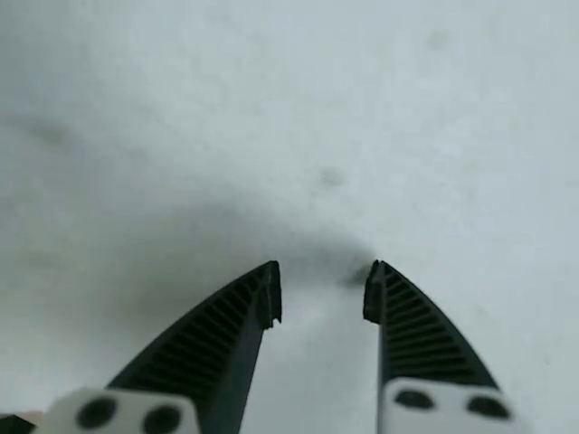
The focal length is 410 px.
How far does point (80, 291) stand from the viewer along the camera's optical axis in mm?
140

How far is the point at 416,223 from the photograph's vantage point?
13.4 centimetres

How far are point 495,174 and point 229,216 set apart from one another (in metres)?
0.09

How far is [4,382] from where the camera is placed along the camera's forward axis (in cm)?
15.4

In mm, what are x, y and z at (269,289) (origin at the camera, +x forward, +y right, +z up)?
(119, -9, -21)

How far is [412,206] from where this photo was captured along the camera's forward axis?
0.13 meters

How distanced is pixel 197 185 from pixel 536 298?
0.12 metres

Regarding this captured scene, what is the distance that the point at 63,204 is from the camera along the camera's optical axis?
12.9cm

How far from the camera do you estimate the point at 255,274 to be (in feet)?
0.39

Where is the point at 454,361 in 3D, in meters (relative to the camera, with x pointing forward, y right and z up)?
(0.086, 0.033, -0.030)

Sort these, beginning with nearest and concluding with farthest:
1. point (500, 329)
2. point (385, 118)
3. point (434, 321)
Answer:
point (434, 321) → point (385, 118) → point (500, 329)

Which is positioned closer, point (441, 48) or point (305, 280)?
point (441, 48)

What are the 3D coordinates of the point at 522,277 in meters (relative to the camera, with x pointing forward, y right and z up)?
(0.143, 0.078, -0.021)

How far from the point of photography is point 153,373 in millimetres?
85

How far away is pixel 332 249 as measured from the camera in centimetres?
13.6

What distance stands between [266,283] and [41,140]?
80 millimetres

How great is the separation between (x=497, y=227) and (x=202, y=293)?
0.10m

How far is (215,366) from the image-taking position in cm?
8.8

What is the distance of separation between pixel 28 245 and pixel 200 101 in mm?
76

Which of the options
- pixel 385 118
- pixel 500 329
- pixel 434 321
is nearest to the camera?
pixel 434 321

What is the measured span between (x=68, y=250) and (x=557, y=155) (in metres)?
0.16

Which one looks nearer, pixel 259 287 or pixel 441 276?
pixel 259 287

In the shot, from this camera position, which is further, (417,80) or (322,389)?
(322,389)
